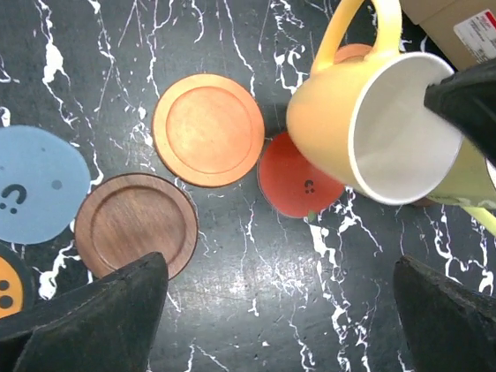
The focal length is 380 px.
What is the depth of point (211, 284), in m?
0.320
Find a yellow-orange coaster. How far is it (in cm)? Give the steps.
Pixel: (207, 121)
Edge pixels: (208, 74), (208, 186)
Size in pixels = 186 − 74 = 112 px
True size ≈ 9.0 cm
Depth = focal length × true size ÷ size in pixels = 380 × 9.0 ÷ 112 = 30.5 cm
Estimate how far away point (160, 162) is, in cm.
30.2
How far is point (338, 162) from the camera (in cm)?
20.7
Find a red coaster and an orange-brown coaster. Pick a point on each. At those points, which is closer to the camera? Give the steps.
Red coaster: pixel (301, 190), depth ≈ 33.9 cm
Orange-brown coaster: pixel (137, 220), depth ≈ 29.3 cm
Compare the depths: 29.3 < 33.9
Closer to the camera: orange-brown coaster
